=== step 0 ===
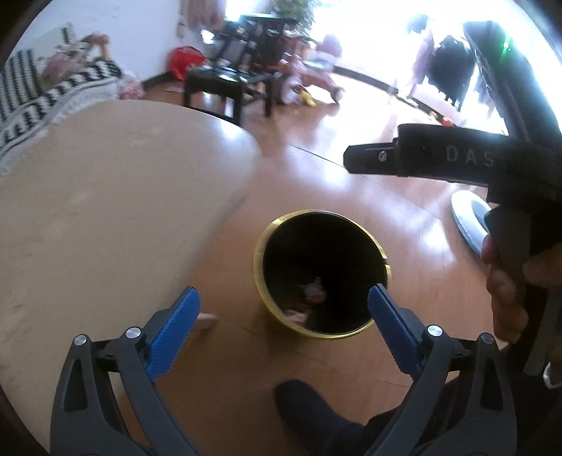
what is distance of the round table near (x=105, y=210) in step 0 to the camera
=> 5.4 inches.
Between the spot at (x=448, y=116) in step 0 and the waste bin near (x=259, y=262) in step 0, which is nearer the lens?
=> The waste bin near (x=259, y=262) in step 0.
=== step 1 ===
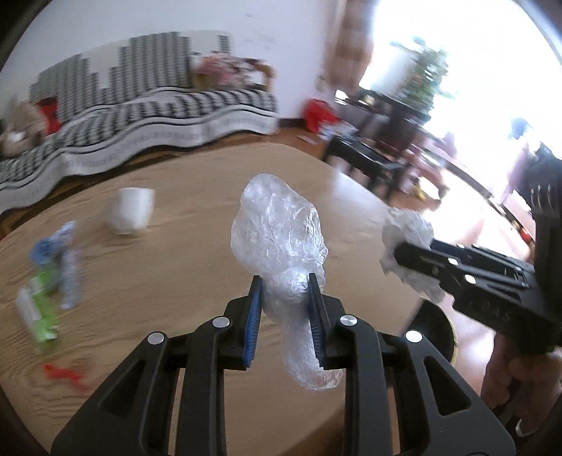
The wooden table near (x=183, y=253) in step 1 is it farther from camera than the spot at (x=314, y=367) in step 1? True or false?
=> True.
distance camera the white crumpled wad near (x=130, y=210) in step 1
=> 9.4 inches.
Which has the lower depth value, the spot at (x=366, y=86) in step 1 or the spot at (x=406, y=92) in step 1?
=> The spot at (x=406, y=92) in step 1.
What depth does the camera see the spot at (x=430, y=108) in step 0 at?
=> 86.4 inches.
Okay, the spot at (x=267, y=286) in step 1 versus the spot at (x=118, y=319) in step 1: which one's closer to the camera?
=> The spot at (x=267, y=286) in step 1.
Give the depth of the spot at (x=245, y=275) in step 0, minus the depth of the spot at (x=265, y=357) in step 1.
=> 15.9 inches.
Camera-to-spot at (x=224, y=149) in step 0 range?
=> 7.9 inches.
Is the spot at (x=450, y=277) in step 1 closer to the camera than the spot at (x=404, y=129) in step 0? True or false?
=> False.
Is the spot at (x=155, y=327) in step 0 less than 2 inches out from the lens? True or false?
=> False.
